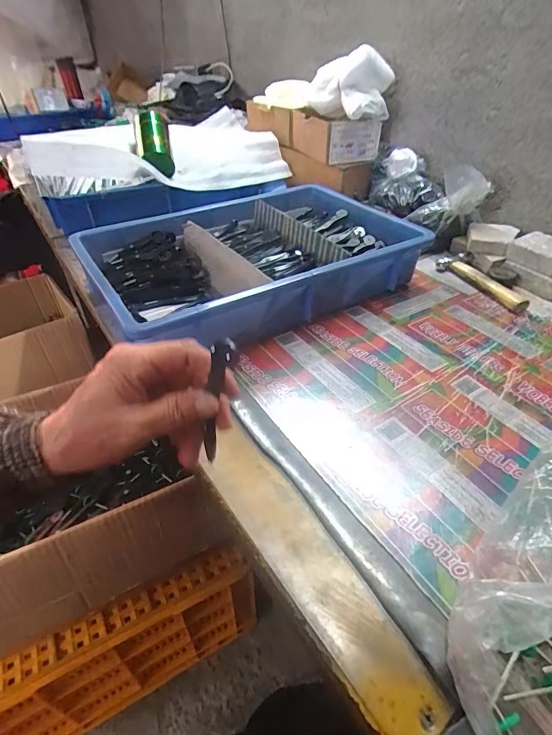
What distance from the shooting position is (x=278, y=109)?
2.869 ft

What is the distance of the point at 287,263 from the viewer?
1.807ft

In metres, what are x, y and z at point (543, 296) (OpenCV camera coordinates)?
(0.385, -0.102, 0.586)

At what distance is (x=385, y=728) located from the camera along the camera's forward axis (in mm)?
228

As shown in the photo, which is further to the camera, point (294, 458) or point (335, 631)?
point (294, 458)

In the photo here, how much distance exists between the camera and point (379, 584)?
282 millimetres

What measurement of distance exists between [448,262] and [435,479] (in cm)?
41.3

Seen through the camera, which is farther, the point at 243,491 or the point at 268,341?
the point at 268,341

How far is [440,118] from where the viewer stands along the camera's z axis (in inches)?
27.76

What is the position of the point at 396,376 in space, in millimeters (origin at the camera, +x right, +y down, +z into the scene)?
(133, 10, 450)

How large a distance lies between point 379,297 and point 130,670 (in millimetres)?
742

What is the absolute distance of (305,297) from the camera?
1.647 feet

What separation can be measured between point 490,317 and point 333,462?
0.337 meters

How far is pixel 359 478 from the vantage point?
0.349 meters

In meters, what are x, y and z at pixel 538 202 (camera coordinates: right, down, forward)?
(0.409, -0.257, 0.635)

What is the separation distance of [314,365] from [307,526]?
0.646 feet

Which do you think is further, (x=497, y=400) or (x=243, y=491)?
(x=497, y=400)

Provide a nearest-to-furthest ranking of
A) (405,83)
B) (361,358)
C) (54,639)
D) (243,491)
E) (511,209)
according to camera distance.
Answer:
(243,491) → (361,358) → (54,639) → (511,209) → (405,83)

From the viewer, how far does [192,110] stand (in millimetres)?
1102

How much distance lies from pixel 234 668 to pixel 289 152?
3.464ft

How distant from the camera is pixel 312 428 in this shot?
1.284 feet

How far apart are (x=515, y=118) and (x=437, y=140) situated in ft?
0.439

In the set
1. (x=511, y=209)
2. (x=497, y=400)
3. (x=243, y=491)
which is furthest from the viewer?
(x=511, y=209)
